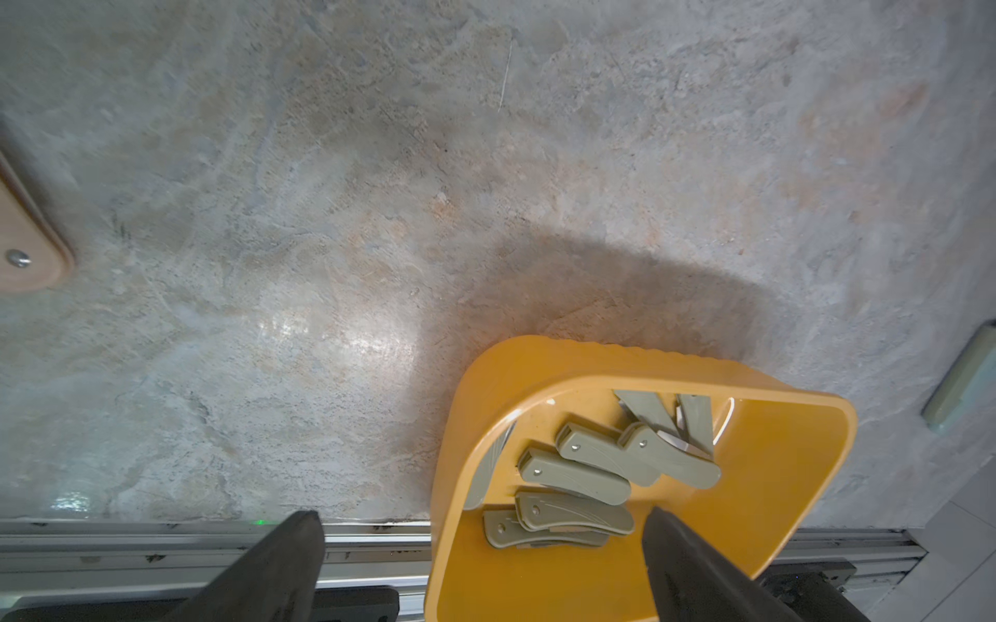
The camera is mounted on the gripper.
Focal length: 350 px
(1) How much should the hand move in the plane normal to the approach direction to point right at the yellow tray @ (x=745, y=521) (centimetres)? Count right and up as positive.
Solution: (18.4, -13.7)
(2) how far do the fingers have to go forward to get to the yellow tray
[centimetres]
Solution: 9.7
